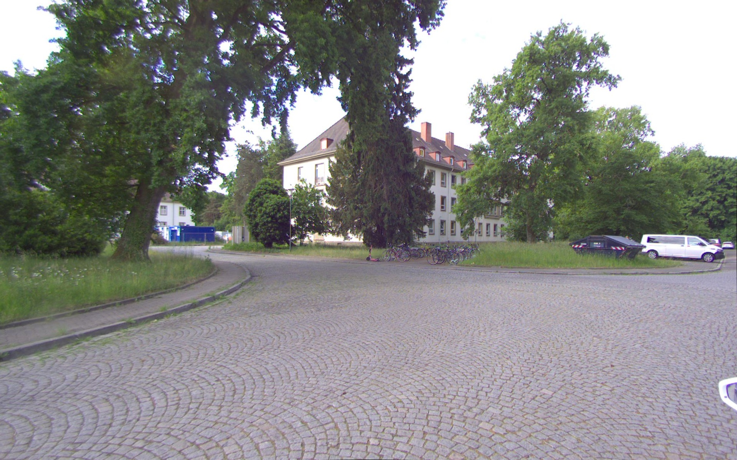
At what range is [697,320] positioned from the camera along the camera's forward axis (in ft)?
21.8

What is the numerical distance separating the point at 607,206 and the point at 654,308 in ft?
146

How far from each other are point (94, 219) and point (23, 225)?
4388 millimetres

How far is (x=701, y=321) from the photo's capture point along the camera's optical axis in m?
6.53

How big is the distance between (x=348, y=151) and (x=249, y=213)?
11715mm

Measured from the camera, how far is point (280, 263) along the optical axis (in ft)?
62.5

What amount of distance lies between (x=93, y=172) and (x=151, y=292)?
10.9 meters

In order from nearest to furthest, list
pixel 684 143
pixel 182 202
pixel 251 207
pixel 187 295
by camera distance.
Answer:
pixel 187 295, pixel 182 202, pixel 251 207, pixel 684 143

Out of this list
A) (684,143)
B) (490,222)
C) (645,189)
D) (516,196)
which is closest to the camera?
(516,196)

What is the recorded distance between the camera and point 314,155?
50899 millimetres

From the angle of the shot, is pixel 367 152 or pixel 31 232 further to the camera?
pixel 367 152

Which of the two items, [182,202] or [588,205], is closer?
[182,202]

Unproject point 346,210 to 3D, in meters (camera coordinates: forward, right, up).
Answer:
(30.87, -1.99, 1.74)

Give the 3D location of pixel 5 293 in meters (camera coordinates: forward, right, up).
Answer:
(6.76, -6.55, -1.05)

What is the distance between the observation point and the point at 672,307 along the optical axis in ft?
25.8

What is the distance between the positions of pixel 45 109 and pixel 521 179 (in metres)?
43.7

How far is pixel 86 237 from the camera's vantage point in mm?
20546

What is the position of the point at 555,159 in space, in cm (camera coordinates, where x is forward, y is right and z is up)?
(3633, 1772, 679)

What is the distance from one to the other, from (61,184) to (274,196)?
66.5ft

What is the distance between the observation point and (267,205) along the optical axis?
34619mm

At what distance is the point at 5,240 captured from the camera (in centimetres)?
1801

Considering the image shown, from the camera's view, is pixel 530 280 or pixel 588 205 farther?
pixel 588 205

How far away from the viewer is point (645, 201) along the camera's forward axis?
46827mm
